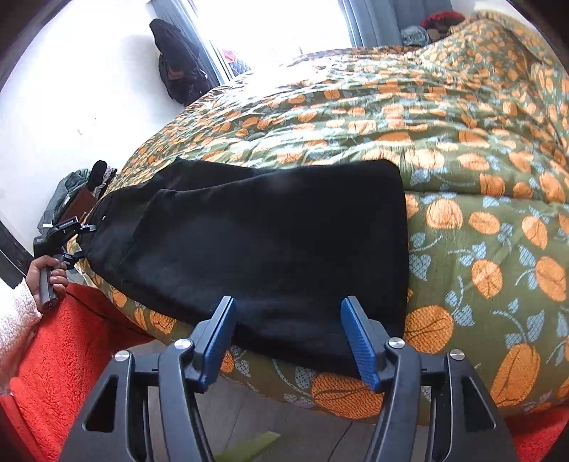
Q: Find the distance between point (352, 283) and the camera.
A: About 14.0 cm.
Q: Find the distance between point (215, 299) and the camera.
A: About 16.5 cm.
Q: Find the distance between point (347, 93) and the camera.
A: About 41.5 cm.
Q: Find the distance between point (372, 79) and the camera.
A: About 49.1 cm.
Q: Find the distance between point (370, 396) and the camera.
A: About 10.6 cm.
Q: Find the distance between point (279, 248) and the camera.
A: About 18.0 cm.
